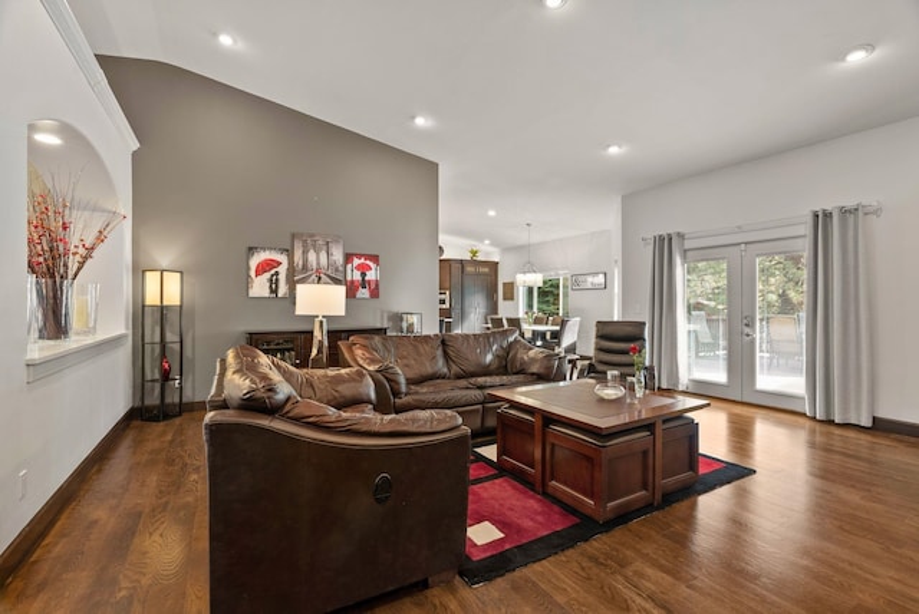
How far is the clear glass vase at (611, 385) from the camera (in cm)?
306.5
